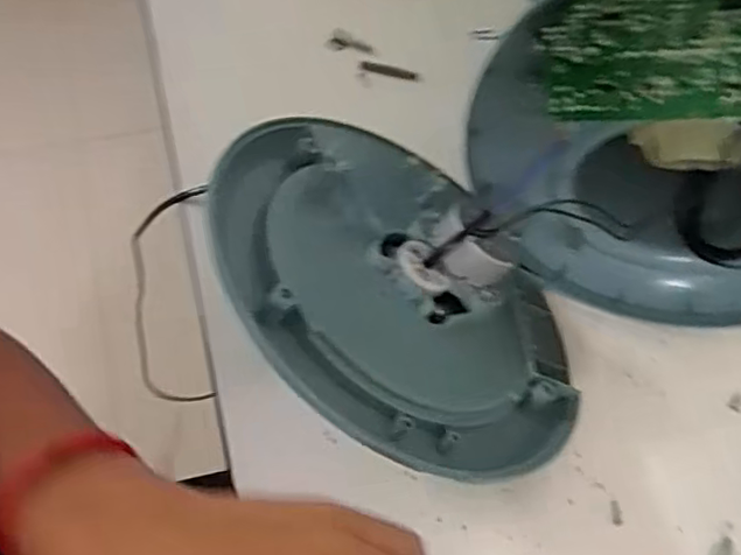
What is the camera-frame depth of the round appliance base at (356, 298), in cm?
38.9
